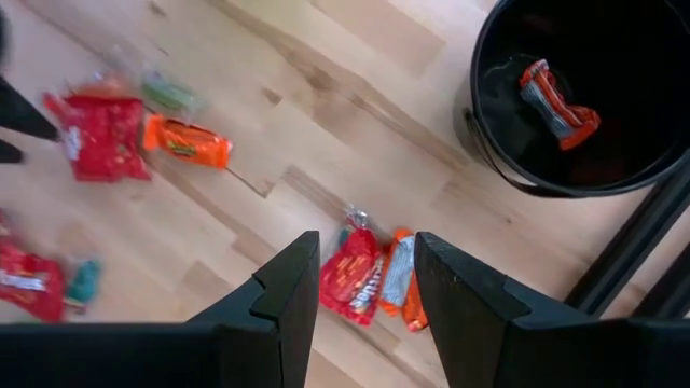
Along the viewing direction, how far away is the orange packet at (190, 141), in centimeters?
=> 32.1cm, roughly.
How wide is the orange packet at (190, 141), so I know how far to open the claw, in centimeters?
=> My estimate is 3.3cm.
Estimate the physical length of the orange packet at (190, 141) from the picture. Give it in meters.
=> Around 0.081m long.
